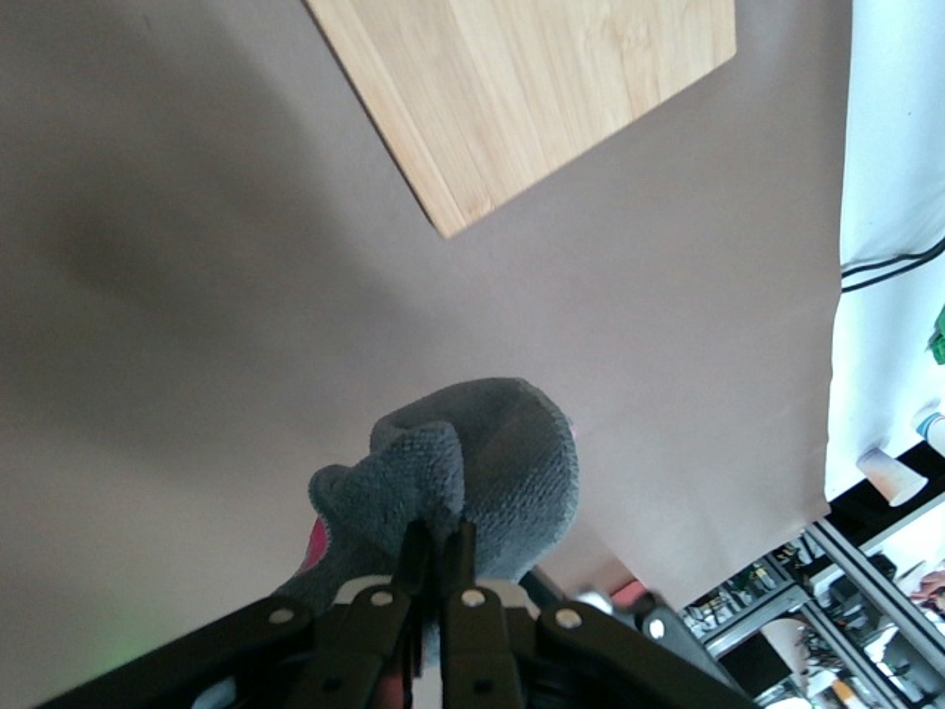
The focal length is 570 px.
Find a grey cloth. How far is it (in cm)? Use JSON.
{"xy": [480, 451], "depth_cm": 17.5}
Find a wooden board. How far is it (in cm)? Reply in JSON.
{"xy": [483, 92], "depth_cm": 33.6}
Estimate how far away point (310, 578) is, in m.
0.158
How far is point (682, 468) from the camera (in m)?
0.756
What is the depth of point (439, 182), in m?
0.364
